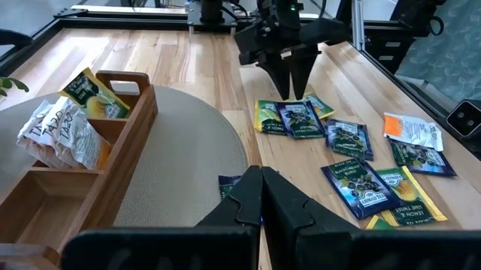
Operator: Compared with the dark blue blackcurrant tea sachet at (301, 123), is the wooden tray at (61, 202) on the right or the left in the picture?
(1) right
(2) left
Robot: (2) left
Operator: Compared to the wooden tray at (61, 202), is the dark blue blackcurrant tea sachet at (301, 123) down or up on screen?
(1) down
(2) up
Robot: (2) up
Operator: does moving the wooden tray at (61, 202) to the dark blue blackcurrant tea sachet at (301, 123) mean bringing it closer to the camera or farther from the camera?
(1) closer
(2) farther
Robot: (2) farther
